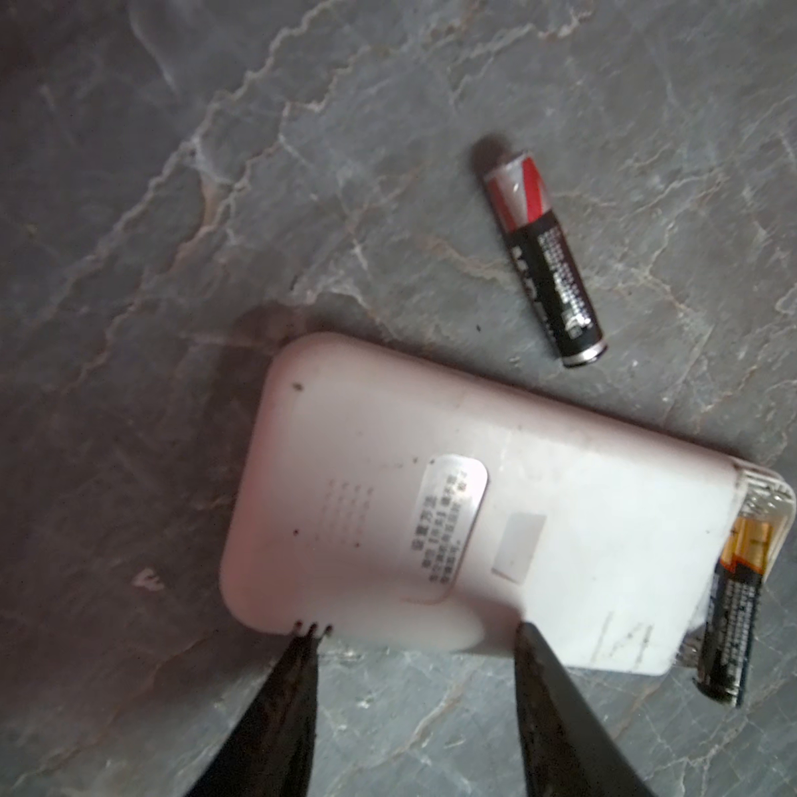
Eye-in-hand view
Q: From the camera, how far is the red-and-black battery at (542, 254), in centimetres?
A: 8.9 cm.
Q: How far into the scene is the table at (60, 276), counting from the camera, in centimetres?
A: 7.8 cm.
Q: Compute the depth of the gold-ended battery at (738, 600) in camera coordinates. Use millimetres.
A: 109 mm.
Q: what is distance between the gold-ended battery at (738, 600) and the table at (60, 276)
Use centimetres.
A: 15.8 cm.
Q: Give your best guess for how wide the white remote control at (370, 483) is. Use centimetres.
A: 5.2 cm.
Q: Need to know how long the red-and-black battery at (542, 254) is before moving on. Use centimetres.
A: 4.1 cm.
